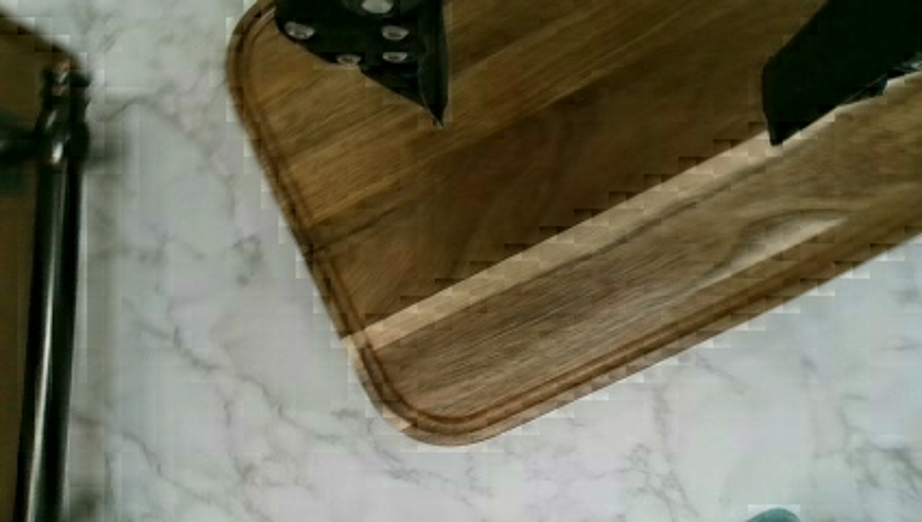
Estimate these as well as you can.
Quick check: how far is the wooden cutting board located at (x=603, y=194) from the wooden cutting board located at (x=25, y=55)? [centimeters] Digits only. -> 36.1
